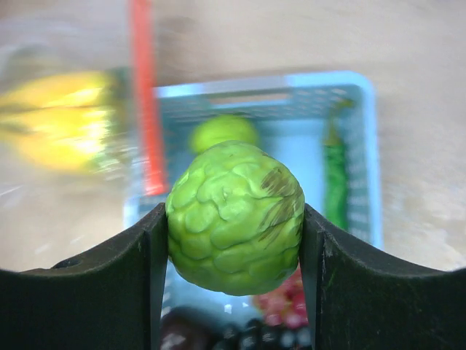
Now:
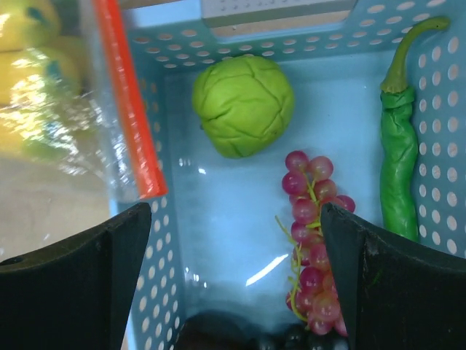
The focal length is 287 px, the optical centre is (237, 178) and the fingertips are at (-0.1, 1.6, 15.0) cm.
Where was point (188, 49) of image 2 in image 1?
[191, 111]
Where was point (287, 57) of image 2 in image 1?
[259, 119]
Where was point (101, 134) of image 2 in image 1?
[133, 155]
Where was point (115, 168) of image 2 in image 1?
[139, 175]
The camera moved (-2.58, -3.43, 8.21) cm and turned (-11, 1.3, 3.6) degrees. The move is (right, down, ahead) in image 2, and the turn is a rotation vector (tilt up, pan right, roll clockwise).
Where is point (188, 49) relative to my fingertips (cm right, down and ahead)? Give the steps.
Same point in image 1: (191, 111)
Lens distortion: small
Corrected for the turn = (191, 111) rotated by (11, -1.3, -3.6) degrees = (175, 53)
Parallax in x = 175 - 188 = -13 px
Pixels from centre = 175 - 237 = -62 px
Depth = (focal length * move right - pixels from centre * move ahead) / parallax = (287 * (-2.58) - (-62) * 8.21) / (-13) = (-740.46 - (-509.02)) / (-13) = -231.44 / (-13) = 17.8 cm
Right of the camera = (x - centre x) * depth / focal length = (188 - 237) * 17.8 / 287 = -3.0 cm
Down from the camera = (y - centre y) * depth / focal length = (49 - 178) * 17.8 / 287 = -8.0 cm
From the fingertips = (right, down, depth) - fingertips = (-3.0, -8.0, 17.8) - (-0.1, 1.6, 15.0) = (-2.9, -9.6, 2.8) cm
If I closed now, would that point be between the fingertips? no
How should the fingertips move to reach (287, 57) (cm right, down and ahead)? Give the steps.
Same point in image 1: (259, 119)
Lens distortion: small
Corrected for the turn = (259, 119) rotated by (11, -1.3, -3.6) degrees = (248, 57)
Parallax in x = 248 - 287 = -39 px
Pixels from centre = 248 - 237 = 11 px
Depth = (focal length * move right - pixels from centre * move ahead) / parallax = (287 * (-2.58) - 11 * 8.21) / (-39) = (-740.46 - 90.31) / (-39) = -830.77 / (-39) = 21.3 cm
Right of the camera = (x - centre x) * depth / focal length = (287 - 237) * 21.3 / 287 = 3.7 cm
Down from the camera = (y - centre y) * depth / focal length = (57 - 178) * 21.3 / 287 = -9.0 cm
From the fingertips = (right, down, depth) - fingertips = (3.7, -9.0, 21.3) - (-0.1, 1.6, 15.0) = (3.8, -10.6, 6.3) cm
If I closed now, would that point be between the fingertips? no
